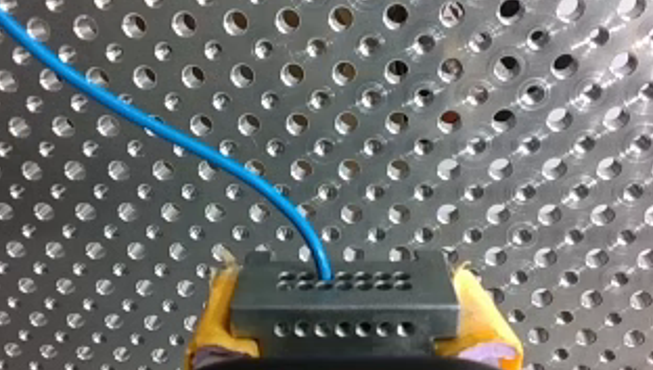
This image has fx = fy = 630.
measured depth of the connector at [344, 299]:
11.1 cm
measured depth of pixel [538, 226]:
25.7 cm
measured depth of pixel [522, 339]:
28.1 cm
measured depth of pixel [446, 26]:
23.0 cm
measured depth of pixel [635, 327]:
27.0 cm
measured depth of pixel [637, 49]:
22.4 cm
